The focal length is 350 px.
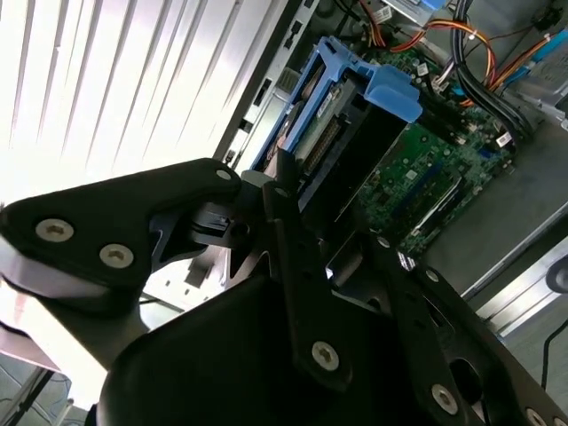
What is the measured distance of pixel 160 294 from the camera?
27.41 inches

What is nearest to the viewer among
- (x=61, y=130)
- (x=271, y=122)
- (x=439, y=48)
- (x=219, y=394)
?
(x=219, y=394)

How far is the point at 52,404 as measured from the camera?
7.516ft

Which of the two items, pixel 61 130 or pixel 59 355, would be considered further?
pixel 61 130

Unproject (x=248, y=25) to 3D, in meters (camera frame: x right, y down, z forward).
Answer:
(-0.043, -0.236, 0.444)

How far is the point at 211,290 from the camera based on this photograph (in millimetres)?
675

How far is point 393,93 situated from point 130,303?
9.8 cm

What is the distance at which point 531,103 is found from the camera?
380 mm

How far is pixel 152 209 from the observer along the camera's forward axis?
0.278 feet

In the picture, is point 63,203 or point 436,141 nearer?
point 63,203

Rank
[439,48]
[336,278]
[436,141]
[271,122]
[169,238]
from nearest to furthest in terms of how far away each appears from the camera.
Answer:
[169,238], [336,278], [271,122], [439,48], [436,141]

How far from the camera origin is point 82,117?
523mm

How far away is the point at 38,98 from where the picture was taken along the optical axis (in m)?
0.512

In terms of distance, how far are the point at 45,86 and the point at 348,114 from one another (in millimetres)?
545

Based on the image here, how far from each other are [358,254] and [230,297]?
60 millimetres

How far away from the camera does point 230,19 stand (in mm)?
442

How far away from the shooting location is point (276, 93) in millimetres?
329

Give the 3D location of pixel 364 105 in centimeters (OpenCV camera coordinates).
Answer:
(2.9, -3.7, 12.4)

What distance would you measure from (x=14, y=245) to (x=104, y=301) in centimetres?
1.8

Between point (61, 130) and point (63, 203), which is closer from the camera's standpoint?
point (63, 203)

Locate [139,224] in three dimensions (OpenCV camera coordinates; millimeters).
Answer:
(-32, 3, 79)

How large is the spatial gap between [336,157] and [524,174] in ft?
1.422

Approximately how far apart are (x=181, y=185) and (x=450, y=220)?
1.728ft
